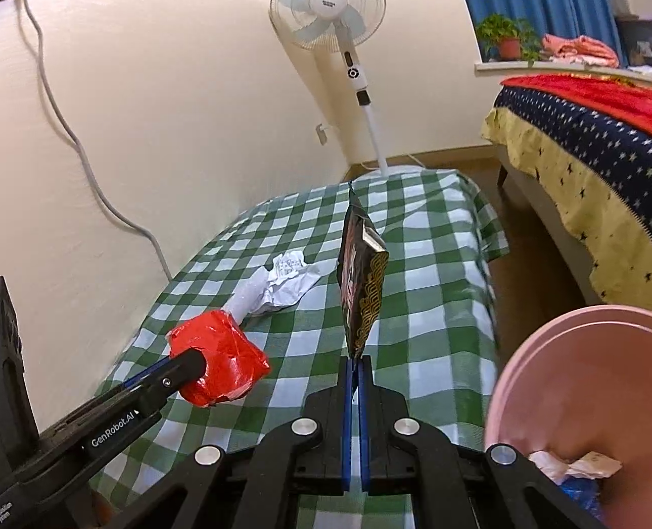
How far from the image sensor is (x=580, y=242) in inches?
16.00

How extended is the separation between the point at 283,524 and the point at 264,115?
3.219ft

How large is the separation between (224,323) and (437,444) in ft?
0.617

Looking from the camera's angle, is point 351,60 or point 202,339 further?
point 351,60

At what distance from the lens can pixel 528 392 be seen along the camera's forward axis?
213mm

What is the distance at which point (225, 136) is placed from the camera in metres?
0.689

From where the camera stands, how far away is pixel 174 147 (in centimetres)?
53.4

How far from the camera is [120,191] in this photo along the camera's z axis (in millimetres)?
416

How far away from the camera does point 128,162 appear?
429 millimetres

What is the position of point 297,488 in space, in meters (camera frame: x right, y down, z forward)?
(-0.008, 0.054, 0.061)

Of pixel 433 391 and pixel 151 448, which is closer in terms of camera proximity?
pixel 433 391

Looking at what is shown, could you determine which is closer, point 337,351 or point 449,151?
point 337,351

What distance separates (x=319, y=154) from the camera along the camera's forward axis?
1.242m

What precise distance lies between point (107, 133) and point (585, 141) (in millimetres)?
759

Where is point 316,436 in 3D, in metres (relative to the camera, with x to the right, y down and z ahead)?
(-0.003, 0.045, 0.073)

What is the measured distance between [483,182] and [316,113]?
78.4 centimetres

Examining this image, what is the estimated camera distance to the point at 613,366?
19.6cm

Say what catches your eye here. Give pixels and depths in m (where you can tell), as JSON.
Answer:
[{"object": "black snack packet", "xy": [361, 289], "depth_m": 0.096}, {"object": "pink trash bin", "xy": [616, 414]}, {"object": "grey cable", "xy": [78, 145]}, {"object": "standing fan", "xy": [333, 16]}]
